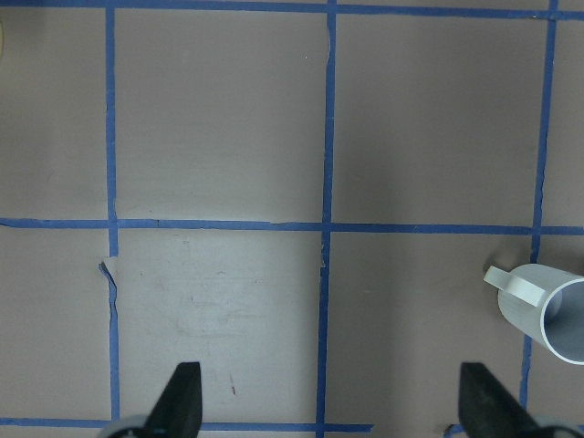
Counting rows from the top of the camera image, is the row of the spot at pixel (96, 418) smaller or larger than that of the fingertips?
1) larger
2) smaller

1

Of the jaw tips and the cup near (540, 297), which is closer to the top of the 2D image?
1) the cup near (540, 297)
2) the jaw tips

1

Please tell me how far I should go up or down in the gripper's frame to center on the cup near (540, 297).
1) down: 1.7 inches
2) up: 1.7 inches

1

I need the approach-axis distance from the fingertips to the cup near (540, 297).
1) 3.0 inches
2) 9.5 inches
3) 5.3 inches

2

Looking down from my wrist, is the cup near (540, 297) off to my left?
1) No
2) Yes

1

